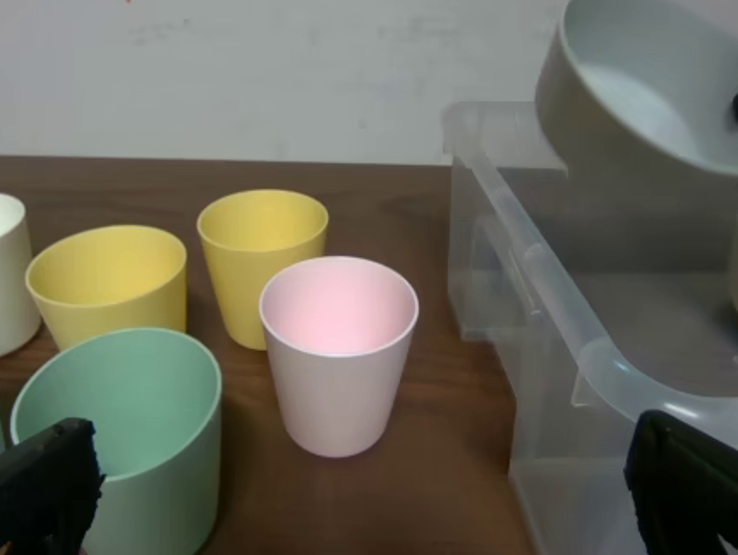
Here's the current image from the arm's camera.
**Question:** Is the gripper lined up with the pink cup @ 338,299 to within 40 millimeters? Yes or no?
**Answer:** no

**Question:** How big is the sideways gap from the hand to the mint cup @ 136,382, and which way (mm)? Use a full sentence.
**Answer:** The side offset from the fingertips to the mint cup @ 136,382 works out to 97 millimeters left.

**Question:** The mint cup @ 136,382 — depth (mm)? Answer in a sentence.
**Answer:** The camera's distance to the mint cup @ 136,382 comes out to 253 millimeters.

